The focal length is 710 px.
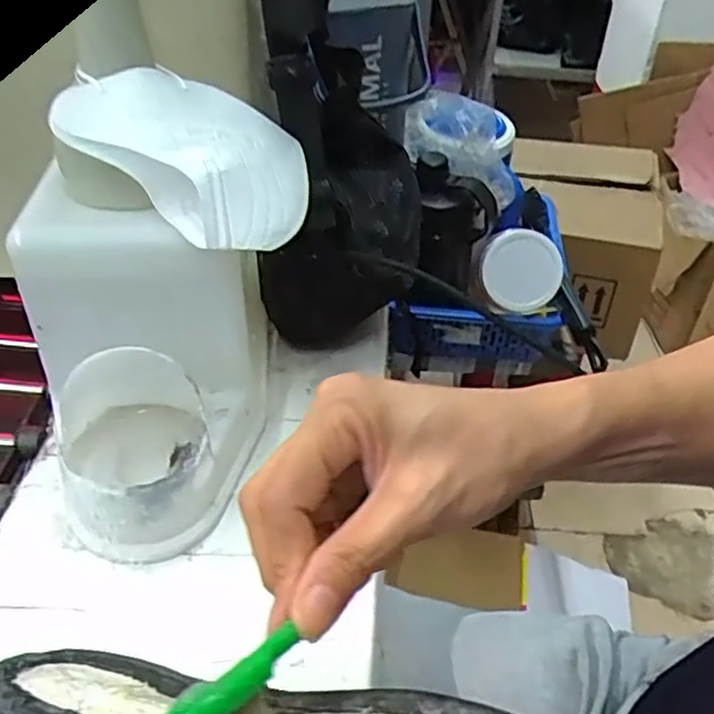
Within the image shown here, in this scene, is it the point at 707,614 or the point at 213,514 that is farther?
the point at 707,614

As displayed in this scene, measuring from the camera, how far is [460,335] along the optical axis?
884 millimetres

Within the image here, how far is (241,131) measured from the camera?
425 mm

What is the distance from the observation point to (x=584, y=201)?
1232mm

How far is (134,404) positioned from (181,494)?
0.085 m

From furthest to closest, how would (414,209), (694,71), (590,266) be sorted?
1. (694,71)
2. (590,266)
3. (414,209)

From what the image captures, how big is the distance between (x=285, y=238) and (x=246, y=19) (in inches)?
6.77

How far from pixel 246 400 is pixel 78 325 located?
0.386 ft

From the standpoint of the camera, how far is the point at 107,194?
41.9 cm

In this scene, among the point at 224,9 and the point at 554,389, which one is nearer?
the point at 554,389

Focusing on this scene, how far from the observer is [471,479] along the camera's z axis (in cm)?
24.1

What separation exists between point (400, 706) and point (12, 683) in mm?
142

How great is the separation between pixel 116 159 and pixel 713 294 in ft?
4.580

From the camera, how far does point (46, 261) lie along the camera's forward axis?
404mm

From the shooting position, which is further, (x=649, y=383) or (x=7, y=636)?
(x=7, y=636)

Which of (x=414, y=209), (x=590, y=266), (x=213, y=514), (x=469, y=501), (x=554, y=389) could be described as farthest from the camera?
(x=590, y=266)

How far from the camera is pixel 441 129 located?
887 millimetres

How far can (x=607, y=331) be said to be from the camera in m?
1.220

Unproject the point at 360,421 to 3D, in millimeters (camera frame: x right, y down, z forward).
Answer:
(1, 22, 244)

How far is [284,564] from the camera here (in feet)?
0.768

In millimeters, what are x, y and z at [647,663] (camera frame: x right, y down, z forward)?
(182, 193, 448)

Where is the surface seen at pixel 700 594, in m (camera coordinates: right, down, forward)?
(0.618, 0.427, 1.285)

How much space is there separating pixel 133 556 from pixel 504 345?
603 mm
